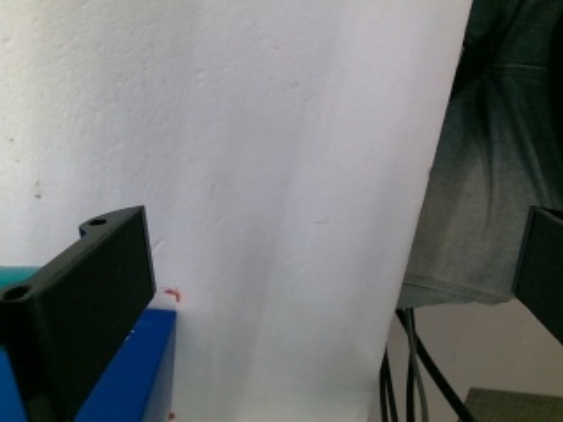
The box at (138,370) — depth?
It's 7.5 in away.
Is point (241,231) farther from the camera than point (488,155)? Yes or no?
No.
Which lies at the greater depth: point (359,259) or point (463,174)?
It would be point (463,174).
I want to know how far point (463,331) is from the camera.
The camera is 40.5 in from point (463,331).
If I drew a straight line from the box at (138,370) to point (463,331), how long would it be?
Best guess: 41.3 in.
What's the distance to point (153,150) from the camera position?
I'd estimate 8.4 in.
